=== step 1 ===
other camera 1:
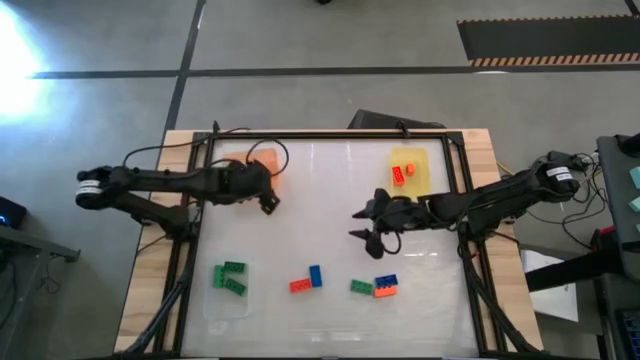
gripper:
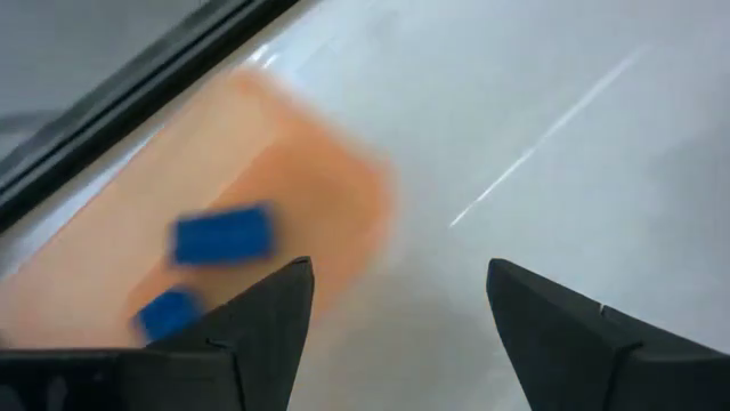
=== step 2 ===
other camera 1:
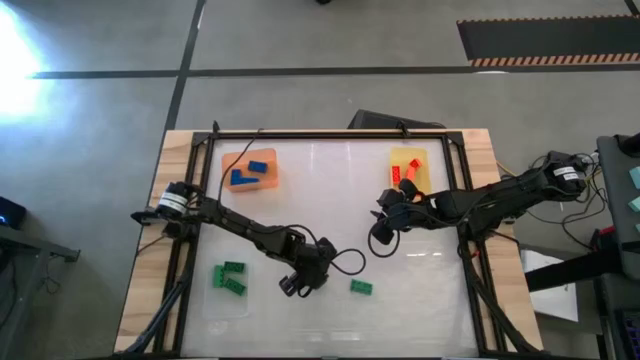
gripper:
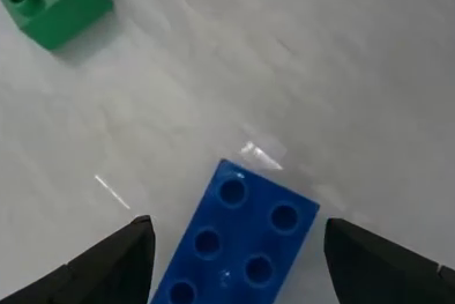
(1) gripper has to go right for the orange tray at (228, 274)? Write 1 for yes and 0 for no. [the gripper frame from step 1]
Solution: 0
